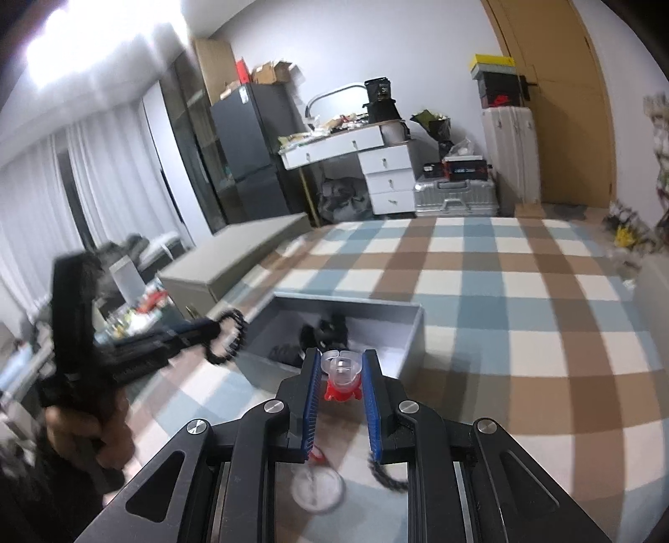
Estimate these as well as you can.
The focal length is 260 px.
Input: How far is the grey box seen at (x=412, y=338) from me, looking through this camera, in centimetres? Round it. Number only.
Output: 20
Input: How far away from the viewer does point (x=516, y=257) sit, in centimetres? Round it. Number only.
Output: 35
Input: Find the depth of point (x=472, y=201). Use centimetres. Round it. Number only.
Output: 122
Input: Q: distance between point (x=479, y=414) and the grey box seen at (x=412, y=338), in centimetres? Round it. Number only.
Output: 9
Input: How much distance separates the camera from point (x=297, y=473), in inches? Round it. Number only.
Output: 7
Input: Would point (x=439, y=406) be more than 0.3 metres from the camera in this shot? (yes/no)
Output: no
